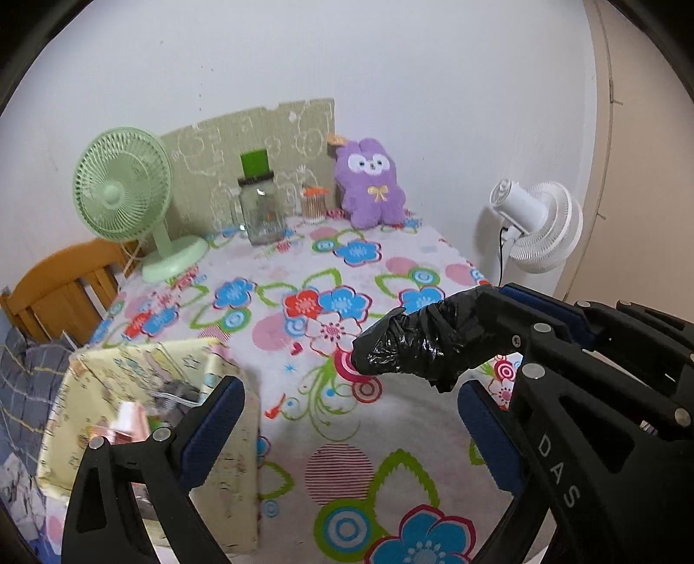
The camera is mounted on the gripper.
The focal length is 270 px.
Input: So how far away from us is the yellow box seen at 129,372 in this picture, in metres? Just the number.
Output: 0.18
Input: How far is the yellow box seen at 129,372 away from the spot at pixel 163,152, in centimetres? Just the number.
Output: 34
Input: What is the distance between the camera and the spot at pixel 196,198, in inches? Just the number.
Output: 21
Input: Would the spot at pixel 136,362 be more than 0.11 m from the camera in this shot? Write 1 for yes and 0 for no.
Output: 1
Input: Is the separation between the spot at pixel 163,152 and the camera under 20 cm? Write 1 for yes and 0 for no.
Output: 0
